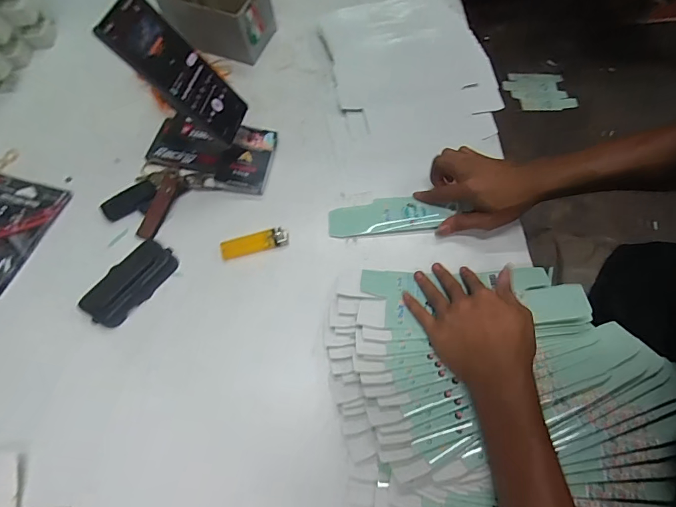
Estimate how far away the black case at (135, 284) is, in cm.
46.6
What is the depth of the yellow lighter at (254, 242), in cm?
49.6
